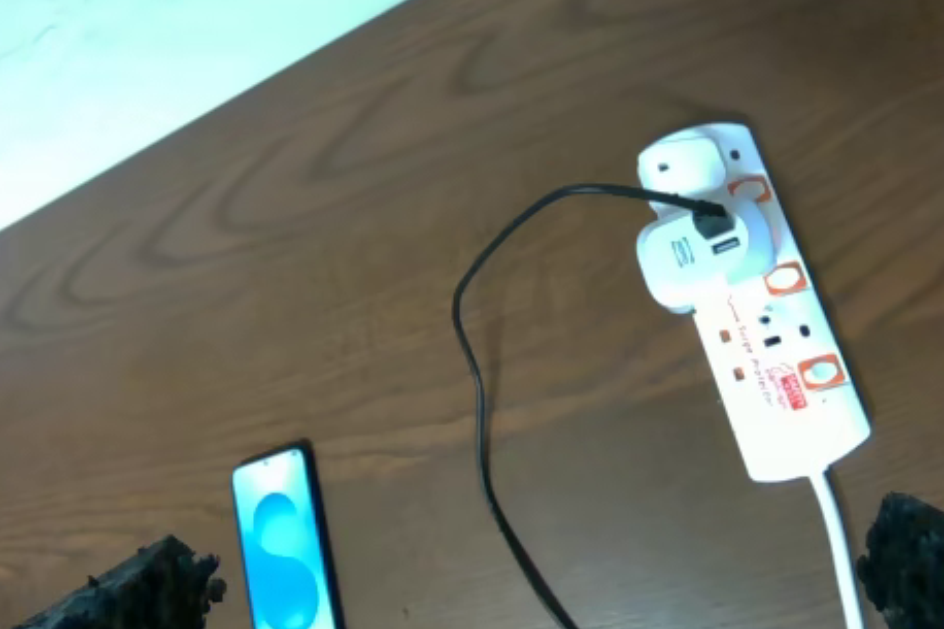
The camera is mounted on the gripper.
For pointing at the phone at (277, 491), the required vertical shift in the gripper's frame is down.
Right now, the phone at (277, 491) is 44 cm from the gripper tips.
